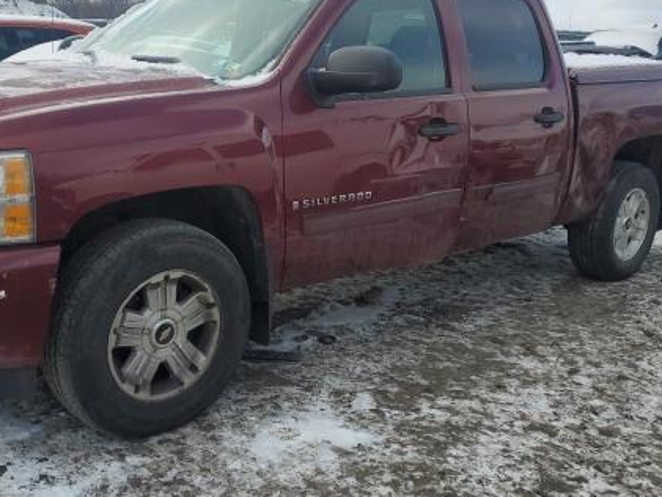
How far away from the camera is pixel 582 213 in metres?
4.95

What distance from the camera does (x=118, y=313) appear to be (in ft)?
8.96

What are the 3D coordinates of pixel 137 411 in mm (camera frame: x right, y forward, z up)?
(-691, 2849, -581)

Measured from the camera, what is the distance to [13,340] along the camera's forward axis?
253 centimetres

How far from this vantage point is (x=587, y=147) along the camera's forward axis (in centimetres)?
475

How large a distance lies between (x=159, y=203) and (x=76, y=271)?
1.64ft

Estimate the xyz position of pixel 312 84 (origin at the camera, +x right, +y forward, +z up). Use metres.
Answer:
(-0.08, 3.20, 0.66)

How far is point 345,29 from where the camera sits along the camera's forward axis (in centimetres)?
349

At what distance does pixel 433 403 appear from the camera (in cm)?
341

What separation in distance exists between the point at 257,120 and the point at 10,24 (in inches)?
242

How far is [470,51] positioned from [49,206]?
2.37 metres

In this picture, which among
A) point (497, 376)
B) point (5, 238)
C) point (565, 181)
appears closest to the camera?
point (5, 238)

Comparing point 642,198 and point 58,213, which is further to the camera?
point 642,198

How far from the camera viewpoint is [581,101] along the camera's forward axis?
465 cm

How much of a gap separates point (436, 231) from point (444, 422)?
1.01 m

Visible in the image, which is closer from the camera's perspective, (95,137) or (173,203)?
(95,137)

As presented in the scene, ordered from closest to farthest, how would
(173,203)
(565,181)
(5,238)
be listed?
(5,238), (173,203), (565,181)

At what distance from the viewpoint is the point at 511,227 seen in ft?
14.4

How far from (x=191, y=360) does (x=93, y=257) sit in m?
0.59

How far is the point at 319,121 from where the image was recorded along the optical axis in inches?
128

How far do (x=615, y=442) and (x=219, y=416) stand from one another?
5.02 feet

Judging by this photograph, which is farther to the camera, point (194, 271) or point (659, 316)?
point (659, 316)

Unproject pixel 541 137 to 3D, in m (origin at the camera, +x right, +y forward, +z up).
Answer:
(1.12, 4.35, 0.59)
